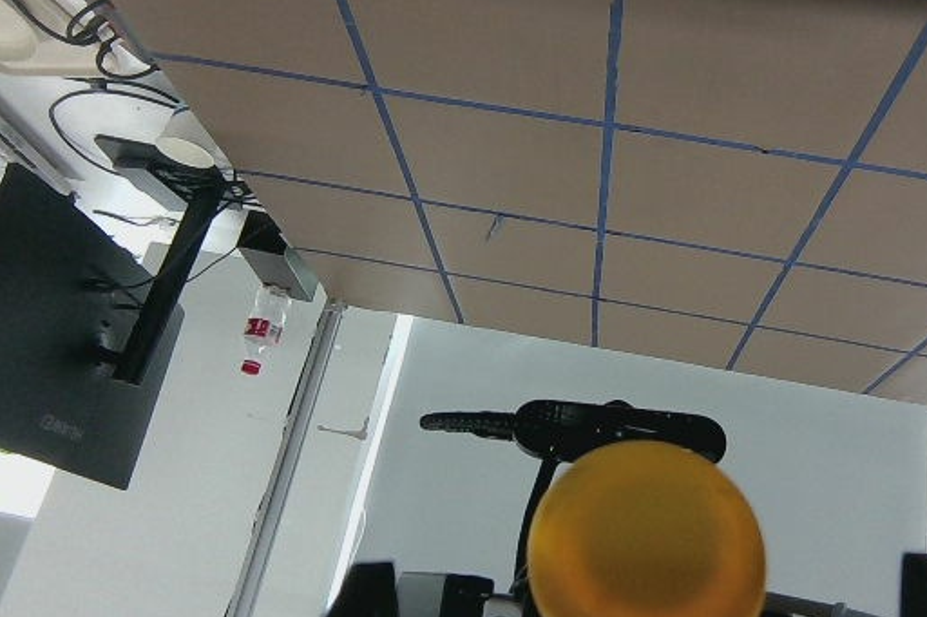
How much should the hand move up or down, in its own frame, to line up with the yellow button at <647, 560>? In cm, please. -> 2.5cm down
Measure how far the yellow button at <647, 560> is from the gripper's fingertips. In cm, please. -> 6.6cm
